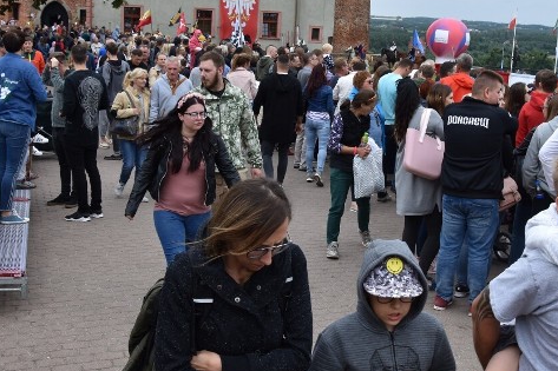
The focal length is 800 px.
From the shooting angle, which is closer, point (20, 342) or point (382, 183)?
point (20, 342)

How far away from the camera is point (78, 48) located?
999 cm

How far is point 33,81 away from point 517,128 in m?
4.90

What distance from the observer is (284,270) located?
295 cm

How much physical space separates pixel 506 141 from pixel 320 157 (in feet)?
19.6

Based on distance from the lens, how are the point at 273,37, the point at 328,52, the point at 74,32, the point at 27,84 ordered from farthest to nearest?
the point at 273,37, the point at 74,32, the point at 328,52, the point at 27,84

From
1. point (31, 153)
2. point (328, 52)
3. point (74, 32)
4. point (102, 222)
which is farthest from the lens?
point (74, 32)

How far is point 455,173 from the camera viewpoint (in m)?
6.68

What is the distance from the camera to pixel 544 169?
633cm

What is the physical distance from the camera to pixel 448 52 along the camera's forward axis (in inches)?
690

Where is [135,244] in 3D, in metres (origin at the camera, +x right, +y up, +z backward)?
(-1.57, -0.64, -9.10)

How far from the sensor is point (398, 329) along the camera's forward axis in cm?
304

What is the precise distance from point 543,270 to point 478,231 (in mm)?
4230

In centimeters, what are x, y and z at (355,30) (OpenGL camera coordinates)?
(618, 1257, -6430)

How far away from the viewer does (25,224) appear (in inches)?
336

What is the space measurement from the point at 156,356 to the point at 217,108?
4.52m

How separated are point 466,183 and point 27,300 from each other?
12.7 ft

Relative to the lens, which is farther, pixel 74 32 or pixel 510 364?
pixel 74 32

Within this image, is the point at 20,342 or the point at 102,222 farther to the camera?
the point at 102,222

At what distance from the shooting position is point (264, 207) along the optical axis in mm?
2833

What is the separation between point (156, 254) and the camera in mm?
8668

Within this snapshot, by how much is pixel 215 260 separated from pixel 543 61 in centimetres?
7290

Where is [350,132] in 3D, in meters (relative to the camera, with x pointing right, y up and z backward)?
(0.77, 0.56, -8.52)
